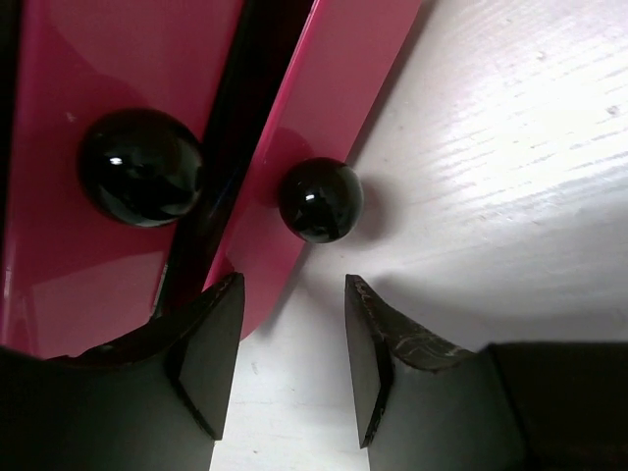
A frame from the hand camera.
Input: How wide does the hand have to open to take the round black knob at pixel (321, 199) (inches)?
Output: Probably around 1.1 inches.
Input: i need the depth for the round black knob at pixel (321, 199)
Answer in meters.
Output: 0.121 meters or so.
